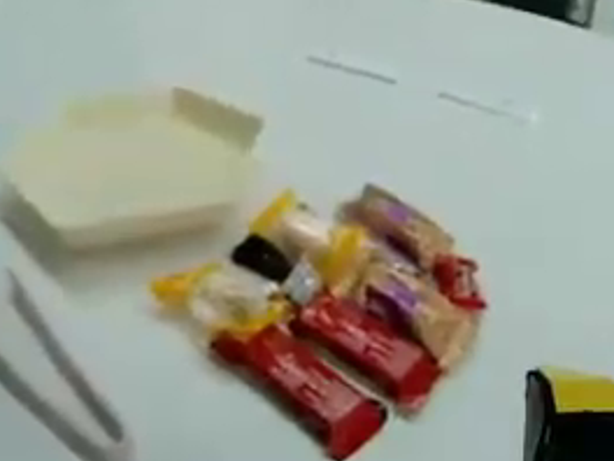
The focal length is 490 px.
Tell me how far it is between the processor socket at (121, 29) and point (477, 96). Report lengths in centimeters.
no processor socket in view
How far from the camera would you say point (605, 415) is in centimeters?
8.7 cm
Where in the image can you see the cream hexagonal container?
(129, 168)
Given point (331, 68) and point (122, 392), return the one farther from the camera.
point (331, 68)
